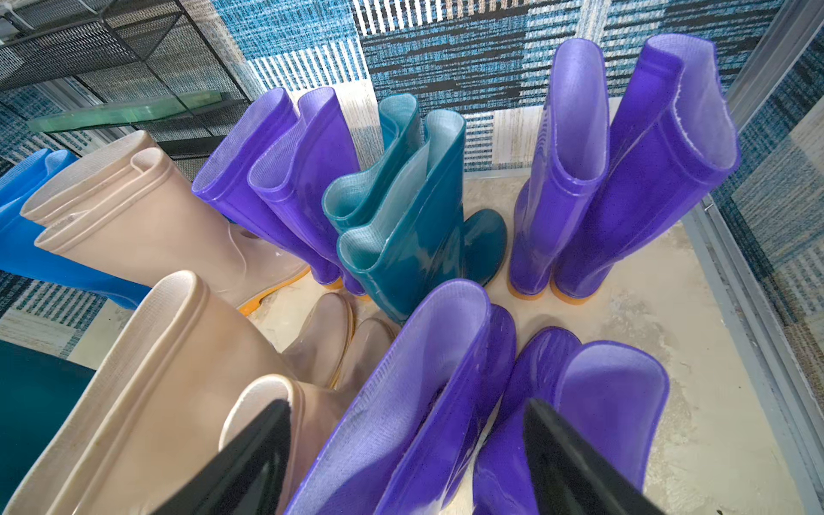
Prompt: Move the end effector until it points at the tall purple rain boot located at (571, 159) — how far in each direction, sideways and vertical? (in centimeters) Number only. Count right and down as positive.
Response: (12.3, -5.0)

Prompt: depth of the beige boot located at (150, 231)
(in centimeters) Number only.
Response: 36.9

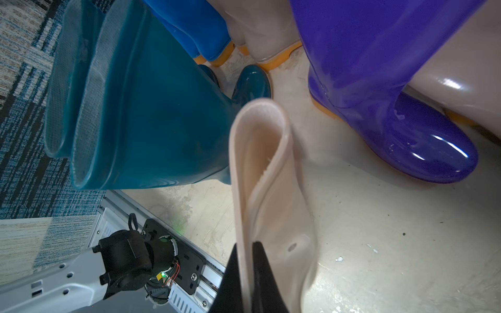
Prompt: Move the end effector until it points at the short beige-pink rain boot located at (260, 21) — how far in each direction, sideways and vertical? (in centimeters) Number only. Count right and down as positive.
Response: (1.8, -14.5)

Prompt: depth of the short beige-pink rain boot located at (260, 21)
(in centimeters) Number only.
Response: 30.4

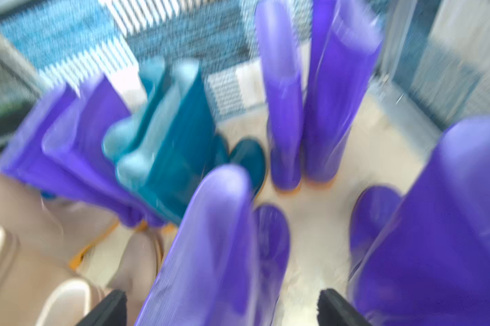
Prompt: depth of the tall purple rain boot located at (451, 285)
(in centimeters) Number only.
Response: 14.1

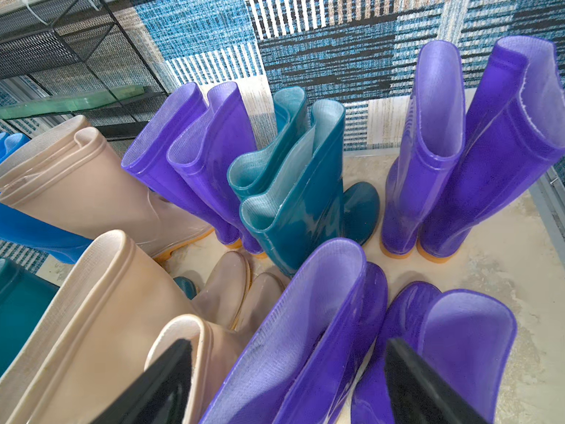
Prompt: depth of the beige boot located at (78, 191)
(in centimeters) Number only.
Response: 37.2

